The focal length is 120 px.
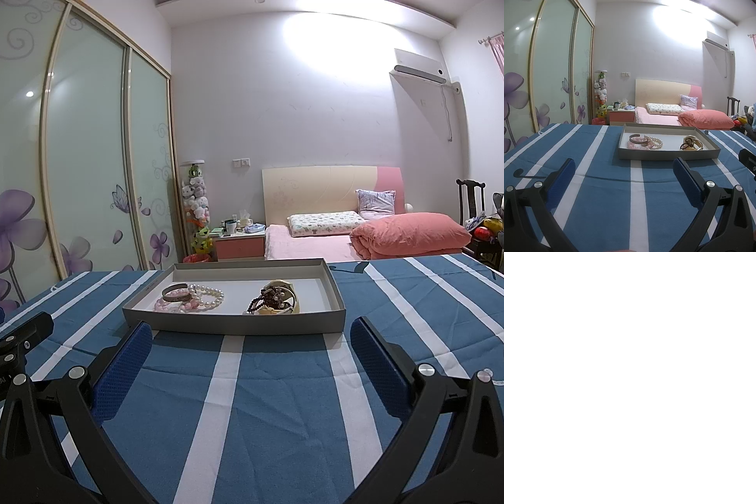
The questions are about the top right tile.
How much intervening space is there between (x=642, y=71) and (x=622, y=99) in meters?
0.701

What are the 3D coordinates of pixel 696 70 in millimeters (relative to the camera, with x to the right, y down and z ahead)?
(1465, -1217, 2099)

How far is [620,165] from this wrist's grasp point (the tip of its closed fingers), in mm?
169

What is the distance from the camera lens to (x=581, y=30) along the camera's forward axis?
1.335m

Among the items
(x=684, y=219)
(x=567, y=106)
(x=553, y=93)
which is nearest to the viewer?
(x=684, y=219)

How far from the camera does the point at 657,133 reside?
48.1 cm

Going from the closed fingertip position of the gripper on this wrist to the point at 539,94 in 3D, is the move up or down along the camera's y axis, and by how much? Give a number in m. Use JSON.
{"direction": "up", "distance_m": 0.318}

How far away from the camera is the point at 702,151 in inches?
11.55

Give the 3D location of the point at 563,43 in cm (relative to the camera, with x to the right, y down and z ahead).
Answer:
(-78.2, -98.7, 100.3)

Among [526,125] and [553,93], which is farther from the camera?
[553,93]

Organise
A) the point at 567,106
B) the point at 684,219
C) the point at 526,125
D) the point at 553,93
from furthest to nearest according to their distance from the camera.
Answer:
the point at 567,106 → the point at 553,93 → the point at 526,125 → the point at 684,219

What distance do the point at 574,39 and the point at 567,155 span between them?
64.19 inches

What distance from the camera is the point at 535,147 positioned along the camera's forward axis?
318 mm

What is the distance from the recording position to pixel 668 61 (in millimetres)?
2065

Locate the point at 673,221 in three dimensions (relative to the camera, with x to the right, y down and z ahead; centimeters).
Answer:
(7.5, 15.7, 14.0)

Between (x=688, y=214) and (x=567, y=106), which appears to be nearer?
(x=688, y=214)

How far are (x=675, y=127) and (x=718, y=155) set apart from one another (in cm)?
22.5

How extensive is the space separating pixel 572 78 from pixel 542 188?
1.632 meters

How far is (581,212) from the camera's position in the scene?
0.150 metres

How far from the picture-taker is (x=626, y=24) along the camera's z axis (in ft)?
5.865

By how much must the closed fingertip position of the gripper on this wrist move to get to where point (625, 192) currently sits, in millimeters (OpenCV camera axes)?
(-2, 94, 77)

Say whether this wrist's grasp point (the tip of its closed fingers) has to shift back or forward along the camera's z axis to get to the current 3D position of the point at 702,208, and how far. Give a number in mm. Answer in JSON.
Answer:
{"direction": "back", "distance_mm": 89}

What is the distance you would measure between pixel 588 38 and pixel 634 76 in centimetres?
118.7

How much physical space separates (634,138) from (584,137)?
7.33 inches

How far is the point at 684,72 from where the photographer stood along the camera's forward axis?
83.99 inches

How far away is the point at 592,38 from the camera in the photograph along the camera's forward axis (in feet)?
6.001

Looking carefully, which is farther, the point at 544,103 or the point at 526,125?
the point at 544,103
